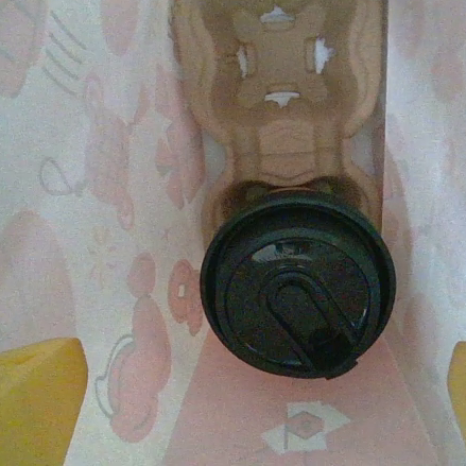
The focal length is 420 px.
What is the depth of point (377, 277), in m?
0.176
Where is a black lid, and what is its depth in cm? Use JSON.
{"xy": [299, 272], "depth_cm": 17.3}
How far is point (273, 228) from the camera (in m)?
0.172
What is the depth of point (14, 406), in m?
0.069
